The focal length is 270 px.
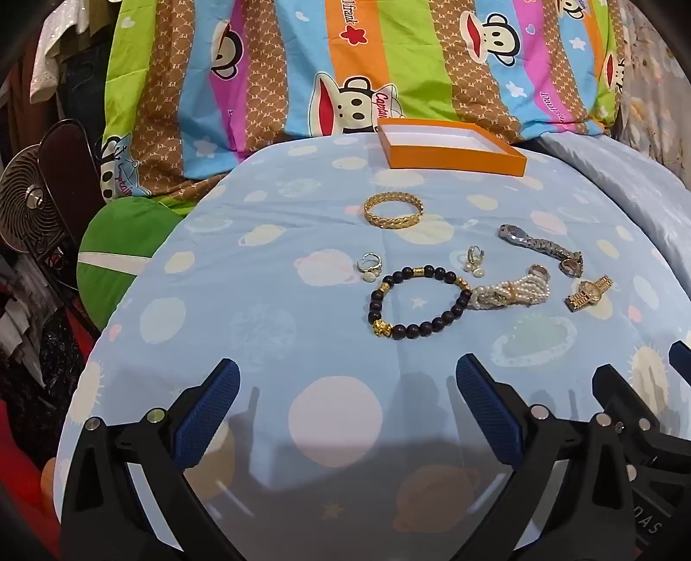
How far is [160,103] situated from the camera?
36.7 centimetres

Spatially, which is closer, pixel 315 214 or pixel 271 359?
pixel 271 359

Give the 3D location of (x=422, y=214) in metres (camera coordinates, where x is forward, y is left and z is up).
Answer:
(0.237, -0.072, 0.062)

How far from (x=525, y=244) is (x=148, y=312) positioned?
33.0 centimetres

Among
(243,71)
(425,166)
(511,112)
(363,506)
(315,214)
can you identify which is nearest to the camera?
(363,506)

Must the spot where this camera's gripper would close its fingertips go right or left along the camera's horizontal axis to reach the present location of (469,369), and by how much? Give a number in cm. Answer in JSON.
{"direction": "right", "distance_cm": 5.1}

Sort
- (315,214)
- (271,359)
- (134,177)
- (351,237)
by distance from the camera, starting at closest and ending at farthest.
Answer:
(271,359)
(351,237)
(315,214)
(134,177)

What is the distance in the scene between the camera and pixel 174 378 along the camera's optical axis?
138mm

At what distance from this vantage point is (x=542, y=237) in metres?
0.202

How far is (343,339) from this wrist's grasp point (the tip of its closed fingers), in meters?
0.023

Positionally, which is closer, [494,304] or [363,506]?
[363,506]

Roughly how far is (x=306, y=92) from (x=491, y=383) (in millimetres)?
633

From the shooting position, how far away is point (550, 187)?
0.281 meters

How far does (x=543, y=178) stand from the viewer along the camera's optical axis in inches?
11.93

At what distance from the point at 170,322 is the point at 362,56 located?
641 millimetres

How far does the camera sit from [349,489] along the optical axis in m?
0.093

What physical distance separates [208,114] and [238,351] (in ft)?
1.979

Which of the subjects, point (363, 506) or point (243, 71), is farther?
point (243, 71)

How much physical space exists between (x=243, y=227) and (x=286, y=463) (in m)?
0.220

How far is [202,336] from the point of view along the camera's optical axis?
6.33 inches

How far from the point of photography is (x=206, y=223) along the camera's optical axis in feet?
0.885

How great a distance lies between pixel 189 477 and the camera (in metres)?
0.093

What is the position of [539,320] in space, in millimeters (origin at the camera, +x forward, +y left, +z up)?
(142, -131, -27)

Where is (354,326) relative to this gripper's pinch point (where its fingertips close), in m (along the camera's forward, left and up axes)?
(0.028, -0.006, 0.007)

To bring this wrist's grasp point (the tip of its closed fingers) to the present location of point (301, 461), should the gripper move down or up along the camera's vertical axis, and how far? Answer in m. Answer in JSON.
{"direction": "down", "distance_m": 0.052}

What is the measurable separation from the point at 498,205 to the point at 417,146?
5.00 inches

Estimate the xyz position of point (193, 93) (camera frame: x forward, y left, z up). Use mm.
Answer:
(405, 333, 412)
